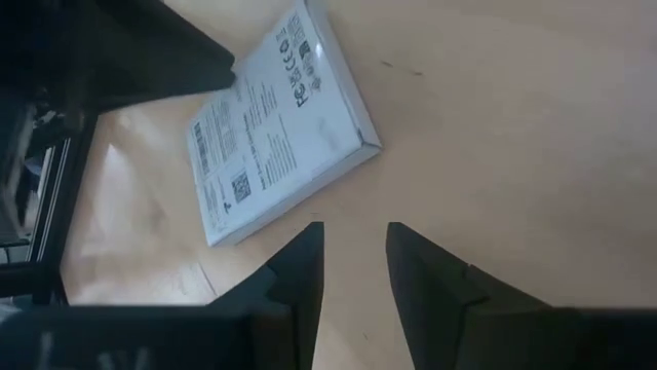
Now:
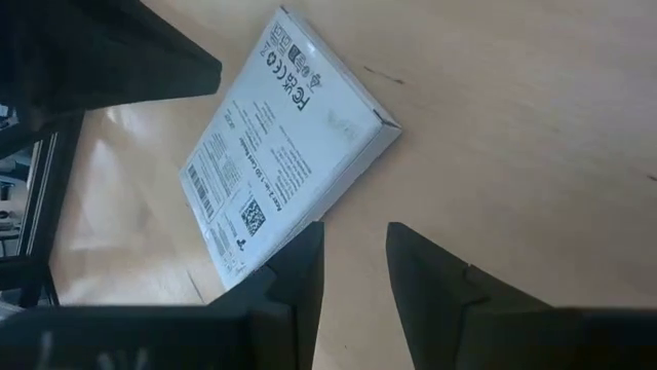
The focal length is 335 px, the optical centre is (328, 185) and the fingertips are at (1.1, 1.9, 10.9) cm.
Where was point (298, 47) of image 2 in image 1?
[308, 45]
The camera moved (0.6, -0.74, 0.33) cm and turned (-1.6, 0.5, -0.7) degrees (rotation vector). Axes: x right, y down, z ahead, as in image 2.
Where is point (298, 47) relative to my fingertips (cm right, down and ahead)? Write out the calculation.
Same point in image 1: (308, 45)
Lens distortion: small
With the camera's turn undone = (308, 45) rotated by (1.6, -0.5, 0.7) degrees = (307, 34)
Disparity in y = 34 − 47 = -13 px
Pixels from centre = 34 − 185 = -151 px
Depth = (focal length × move down − pixels from centre × move ahead) ÷ disparity = (335 × (-0.74) − (-151) × 0.33) ÷ (-13) = (-247.9 − (-49.83)) ÷ (-13) = -198.07 ÷ (-13) = 15.2 cm
Right of the camera = (x − centre x) × depth ÷ focal length = (298 − 328) × 15.2 ÷ 335 = -1.4 cm
Down from the camera = (y − centre y) × depth ÷ focal length = (47 − 185) × 15.2 ÷ 335 = -6.3 cm
From the fingertips = (right, down, depth) − fingertips = (-1.4, -6.3, 15.2) − (1.1, 1.9, 10.9) = (-2.5, -8.2, 4.3) cm
Is that point where the fingertips would close? no
